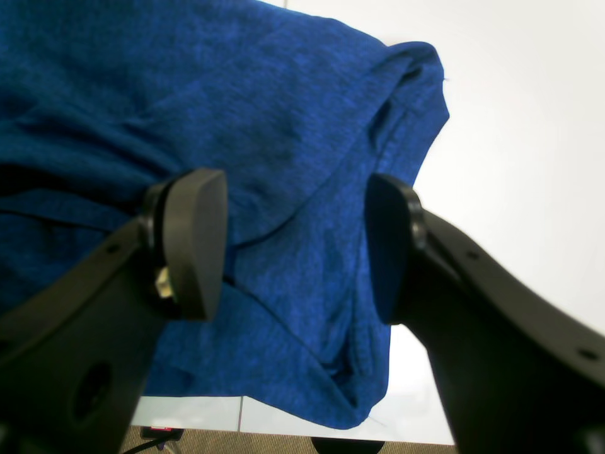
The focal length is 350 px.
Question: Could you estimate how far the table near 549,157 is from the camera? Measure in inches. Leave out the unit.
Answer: 7.8

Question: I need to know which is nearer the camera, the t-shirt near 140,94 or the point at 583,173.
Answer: t-shirt near 140,94

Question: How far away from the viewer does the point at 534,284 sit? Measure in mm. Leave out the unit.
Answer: 203

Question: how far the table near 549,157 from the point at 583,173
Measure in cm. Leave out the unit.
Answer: 2.4

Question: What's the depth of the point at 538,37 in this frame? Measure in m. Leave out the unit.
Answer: 0.193

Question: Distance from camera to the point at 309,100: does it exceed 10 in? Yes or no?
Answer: No

